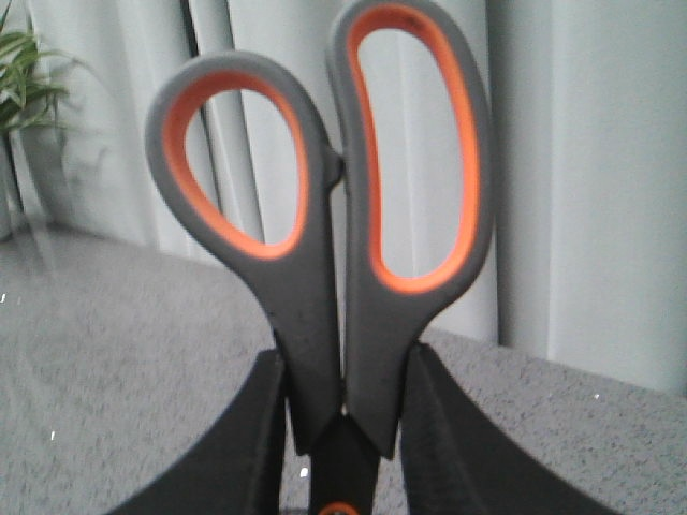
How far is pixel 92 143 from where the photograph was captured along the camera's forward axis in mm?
753

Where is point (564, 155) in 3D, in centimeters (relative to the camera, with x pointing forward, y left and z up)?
(36.9, -15.1, 6.4)

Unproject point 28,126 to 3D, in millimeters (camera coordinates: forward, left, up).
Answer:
(742, 446, 168)

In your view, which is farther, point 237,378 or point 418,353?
point 237,378

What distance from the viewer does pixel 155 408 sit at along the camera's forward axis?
0.386m

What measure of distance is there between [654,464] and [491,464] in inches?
11.81

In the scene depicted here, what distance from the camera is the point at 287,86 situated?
0.426 ft

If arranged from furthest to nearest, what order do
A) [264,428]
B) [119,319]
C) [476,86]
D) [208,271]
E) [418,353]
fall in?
[208,271], [119,319], [476,86], [418,353], [264,428]

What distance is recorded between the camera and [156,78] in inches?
24.50

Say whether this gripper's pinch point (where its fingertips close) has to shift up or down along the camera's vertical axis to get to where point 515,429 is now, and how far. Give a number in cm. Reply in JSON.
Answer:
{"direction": "down", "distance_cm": 8.6}

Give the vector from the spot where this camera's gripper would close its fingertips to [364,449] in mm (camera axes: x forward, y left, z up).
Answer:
(4, -3, -15)

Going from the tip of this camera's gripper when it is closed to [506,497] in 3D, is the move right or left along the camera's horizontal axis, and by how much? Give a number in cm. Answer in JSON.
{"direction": "right", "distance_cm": 1.8}

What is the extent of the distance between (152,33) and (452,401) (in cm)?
62.6

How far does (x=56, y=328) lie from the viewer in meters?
0.518

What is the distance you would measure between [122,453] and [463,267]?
302mm

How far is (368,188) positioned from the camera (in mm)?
126

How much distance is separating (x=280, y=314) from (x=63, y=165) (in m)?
0.832

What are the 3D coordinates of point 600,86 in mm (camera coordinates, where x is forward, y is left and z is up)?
(348, -166, 105)

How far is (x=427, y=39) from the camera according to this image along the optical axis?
0.135 metres

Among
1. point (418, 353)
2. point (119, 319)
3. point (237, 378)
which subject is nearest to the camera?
point (418, 353)

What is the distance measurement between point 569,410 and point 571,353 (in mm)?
69

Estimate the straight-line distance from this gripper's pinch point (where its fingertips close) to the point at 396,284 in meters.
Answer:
0.026

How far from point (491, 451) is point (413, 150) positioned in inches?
14.60

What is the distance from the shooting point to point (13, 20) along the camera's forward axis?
2.496ft

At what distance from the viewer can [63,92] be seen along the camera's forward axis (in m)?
0.750

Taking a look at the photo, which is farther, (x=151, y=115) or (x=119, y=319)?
(x=119, y=319)

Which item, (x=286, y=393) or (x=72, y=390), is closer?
(x=286, y=393)
